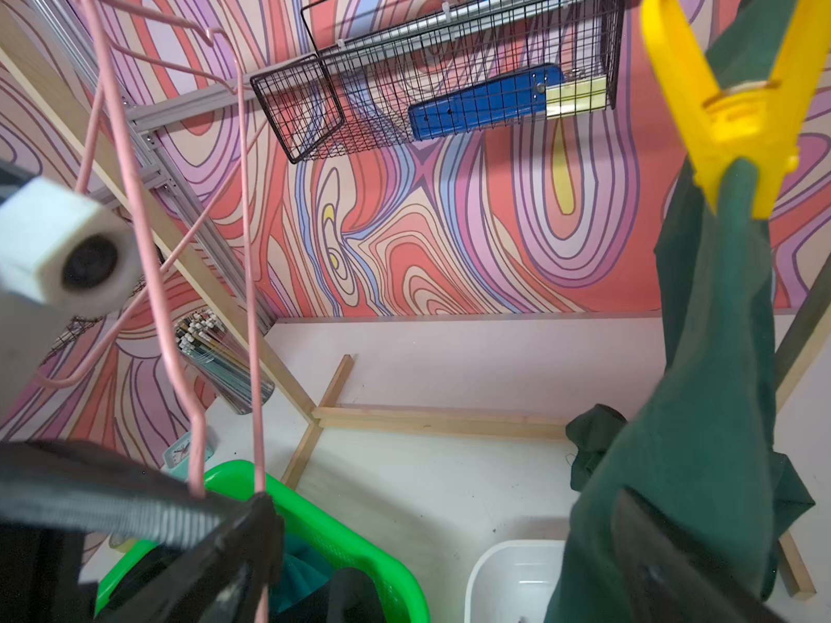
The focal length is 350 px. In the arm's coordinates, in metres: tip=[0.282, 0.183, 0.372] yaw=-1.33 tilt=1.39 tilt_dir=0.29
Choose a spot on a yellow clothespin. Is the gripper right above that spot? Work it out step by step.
Yellow clothespin: pixel (736, 108)
Going straight down, the gripper lands: below the image
Gap right in the image ≈ 0.070 m
Gap up in the image ≈ 0.034 m
Image right, in the arm's axes = (cos(yaw), sin(yaw)) = (cos(-1.33), sin(-1.33)) = (0.238, -0.971)
Image up, in the arm's axes = (-sin(yaw), cos(yaw)) = (0.971, 0.238)
Move = gap right × image right + gap up × image up = 0.070 × (0.238, -0.971) + 0.034 × (0.971, 0.238) = (0.050, -0.060) m
Target = tip + move = (0.282, 0.183) + (0.050, -0.060) = (0.332, 0.123) m
Length of the move = √(0.050² + (-0.060)²) = 0.078 m
Lined up (within 0.02 m)? 0.078 ≥ 0.02, so no
